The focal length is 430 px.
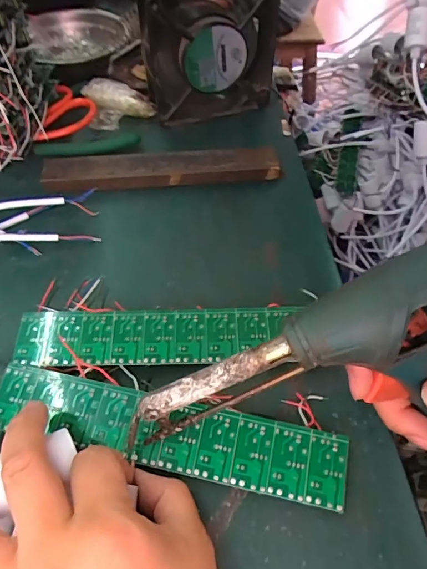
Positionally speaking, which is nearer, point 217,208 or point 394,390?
point 394,390

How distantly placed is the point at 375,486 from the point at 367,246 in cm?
51.4

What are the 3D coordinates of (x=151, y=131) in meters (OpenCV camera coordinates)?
(-0.062, -0.153, 0.433)

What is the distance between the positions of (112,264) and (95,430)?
0.13 metres

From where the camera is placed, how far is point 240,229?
0.35 metres

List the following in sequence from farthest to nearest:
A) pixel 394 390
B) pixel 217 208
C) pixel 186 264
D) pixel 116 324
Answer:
pixel 217 208 > pixel 186 264 > pixel 116 324 > pixel 394 390

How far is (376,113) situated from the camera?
0.70 meters

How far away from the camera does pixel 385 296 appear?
187 mm

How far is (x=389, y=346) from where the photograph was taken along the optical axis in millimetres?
184

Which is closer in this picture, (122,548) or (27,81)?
(122,548)

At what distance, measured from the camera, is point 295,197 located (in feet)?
1.25

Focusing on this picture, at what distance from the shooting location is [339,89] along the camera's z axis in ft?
2.60

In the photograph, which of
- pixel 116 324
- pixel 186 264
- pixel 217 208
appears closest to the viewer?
pixel 116 324

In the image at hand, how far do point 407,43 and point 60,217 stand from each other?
1.541 ft

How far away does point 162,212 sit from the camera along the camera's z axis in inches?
14.34

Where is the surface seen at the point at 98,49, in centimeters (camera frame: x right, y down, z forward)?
(-13.5, -27.8, 51.3)

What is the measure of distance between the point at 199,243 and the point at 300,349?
0.558 feet

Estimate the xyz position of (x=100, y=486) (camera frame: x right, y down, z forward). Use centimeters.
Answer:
(-4.7, 8.4, 18.0)

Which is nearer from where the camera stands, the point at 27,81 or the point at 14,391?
the point at 14,391

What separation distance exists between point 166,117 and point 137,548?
1.237 feet

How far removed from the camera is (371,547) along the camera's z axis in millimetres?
225

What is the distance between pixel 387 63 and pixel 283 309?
0.51m

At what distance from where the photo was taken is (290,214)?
37.2 centimetres
